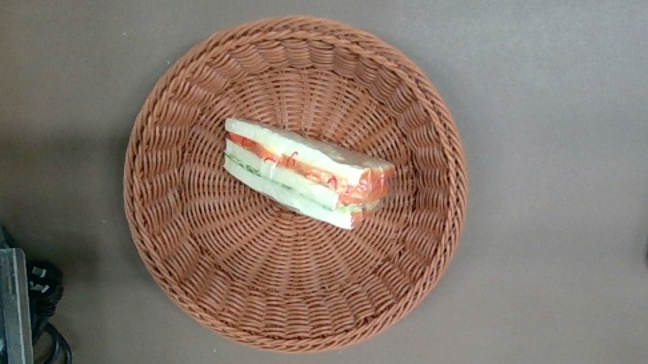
Is the round reddish-brown basket near (287, 298) under 52 cm wide? Answer yes or no. Answer: Yes
Compared to the sandwich, is the round reddish-brown basket near (287, 298) down or up on screen? Answer: down
